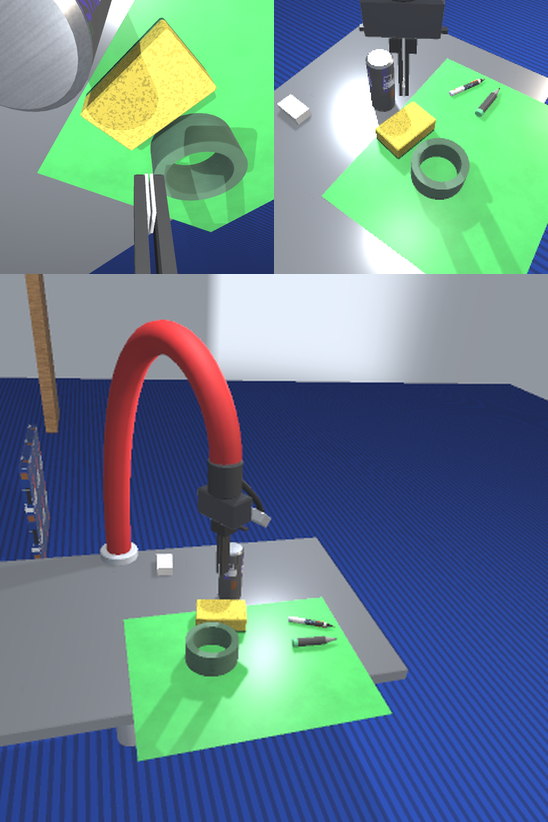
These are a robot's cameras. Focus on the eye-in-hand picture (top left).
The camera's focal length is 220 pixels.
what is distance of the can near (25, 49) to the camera 2.6 in
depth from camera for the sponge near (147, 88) 7.2 in
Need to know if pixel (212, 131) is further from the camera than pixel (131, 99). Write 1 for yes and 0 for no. 1
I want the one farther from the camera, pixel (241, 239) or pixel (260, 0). Pixel (241, 239)
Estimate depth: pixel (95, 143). 10.8 in
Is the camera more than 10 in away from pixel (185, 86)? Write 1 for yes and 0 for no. 0
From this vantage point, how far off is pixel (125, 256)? 90.0 in
